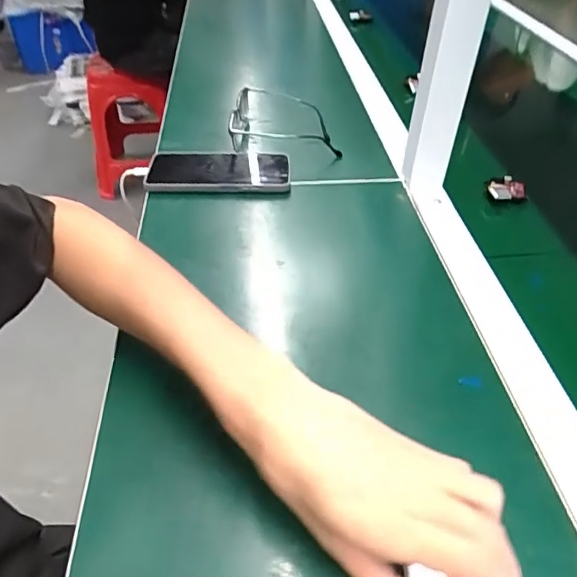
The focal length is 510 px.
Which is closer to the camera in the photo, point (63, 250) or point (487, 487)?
point (487, 487)

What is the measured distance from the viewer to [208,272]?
505 mm

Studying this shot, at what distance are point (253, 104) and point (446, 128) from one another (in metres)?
0.322

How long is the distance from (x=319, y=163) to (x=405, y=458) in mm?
450

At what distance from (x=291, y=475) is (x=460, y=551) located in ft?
0.286

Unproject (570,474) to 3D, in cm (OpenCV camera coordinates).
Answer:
(17.3, 11.4, 31.0)

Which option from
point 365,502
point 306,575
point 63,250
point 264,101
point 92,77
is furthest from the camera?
point 92,77

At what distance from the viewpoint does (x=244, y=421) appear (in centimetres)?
28.8

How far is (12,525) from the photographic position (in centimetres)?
39.2

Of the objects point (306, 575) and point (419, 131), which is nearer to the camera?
point (306, 575)

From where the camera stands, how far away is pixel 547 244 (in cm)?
51.4

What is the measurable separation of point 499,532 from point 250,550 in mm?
141

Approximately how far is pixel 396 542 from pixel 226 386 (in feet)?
0.410

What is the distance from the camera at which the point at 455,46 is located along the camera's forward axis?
440mm

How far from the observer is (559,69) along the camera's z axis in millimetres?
1509

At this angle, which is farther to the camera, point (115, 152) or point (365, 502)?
point (115, 152)

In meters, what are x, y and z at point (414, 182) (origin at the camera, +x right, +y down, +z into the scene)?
(0.142, -0.119, 0.569)

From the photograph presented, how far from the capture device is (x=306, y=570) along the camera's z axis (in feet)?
0.948

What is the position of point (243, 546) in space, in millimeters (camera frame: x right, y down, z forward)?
(-27, 155, 303)

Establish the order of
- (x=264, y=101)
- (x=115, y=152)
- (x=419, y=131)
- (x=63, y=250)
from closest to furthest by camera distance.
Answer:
(x=63, y=250), (x=419, y=131), (x=264, y=101), (x=115, y=152)

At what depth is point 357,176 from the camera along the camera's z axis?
2.030 ft

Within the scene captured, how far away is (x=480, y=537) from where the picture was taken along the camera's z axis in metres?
0.232

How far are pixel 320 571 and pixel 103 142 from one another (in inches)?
74.54
